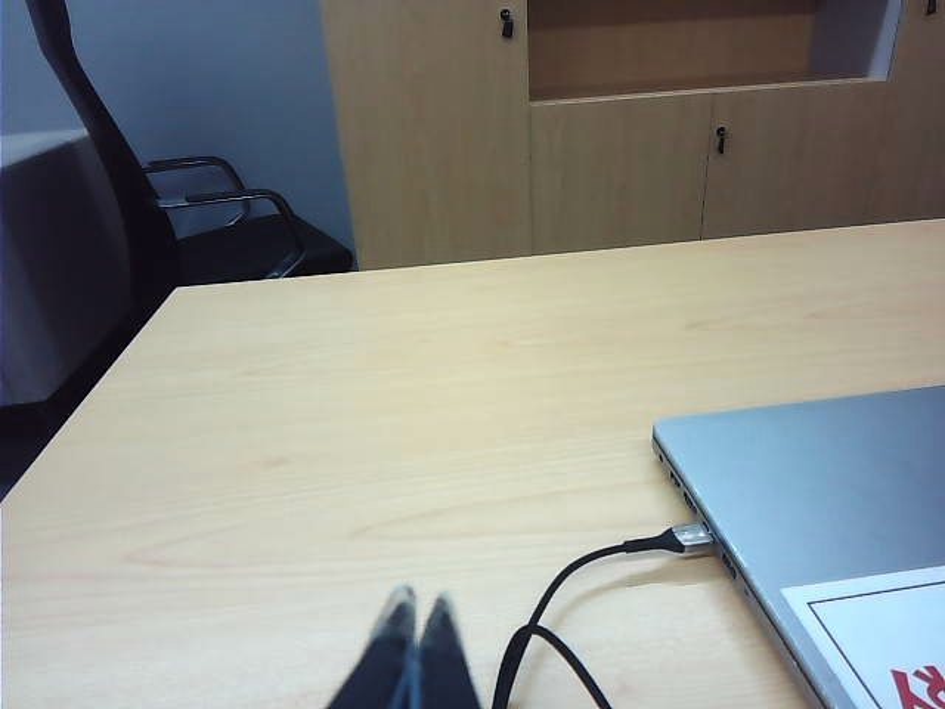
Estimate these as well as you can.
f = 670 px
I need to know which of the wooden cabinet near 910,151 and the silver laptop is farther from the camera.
The wooden cabinet.

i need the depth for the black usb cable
Around 312 millimeters.

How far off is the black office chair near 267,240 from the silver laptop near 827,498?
Around 1954 millimeters.

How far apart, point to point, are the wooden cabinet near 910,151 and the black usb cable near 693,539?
Around 2141 millimeters.

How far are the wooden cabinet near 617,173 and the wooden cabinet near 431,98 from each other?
Around 558 millimeters.

